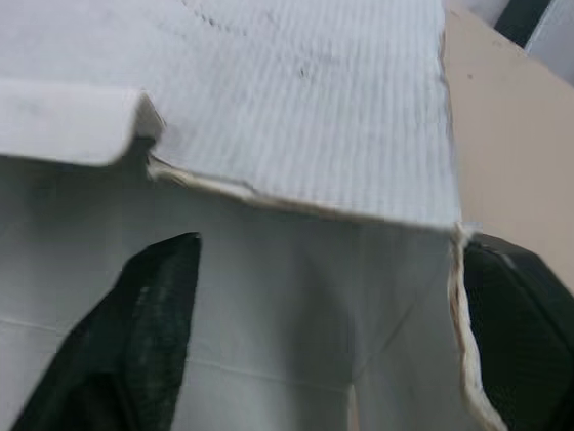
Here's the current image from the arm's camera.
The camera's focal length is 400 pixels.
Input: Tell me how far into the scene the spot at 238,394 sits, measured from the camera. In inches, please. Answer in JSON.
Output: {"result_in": 5.0}
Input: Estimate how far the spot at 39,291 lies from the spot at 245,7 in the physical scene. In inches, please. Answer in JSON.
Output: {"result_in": 4.7}
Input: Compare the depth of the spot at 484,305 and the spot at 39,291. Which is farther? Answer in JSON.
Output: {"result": "spot at 39,291"}
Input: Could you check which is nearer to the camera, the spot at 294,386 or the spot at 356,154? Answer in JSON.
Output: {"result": "spot at 356,154"}
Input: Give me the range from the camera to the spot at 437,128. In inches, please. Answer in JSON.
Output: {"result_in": 3.7}
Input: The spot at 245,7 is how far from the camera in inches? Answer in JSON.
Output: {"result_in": 4.5}
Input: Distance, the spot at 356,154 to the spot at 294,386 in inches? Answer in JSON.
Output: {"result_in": 3.2}
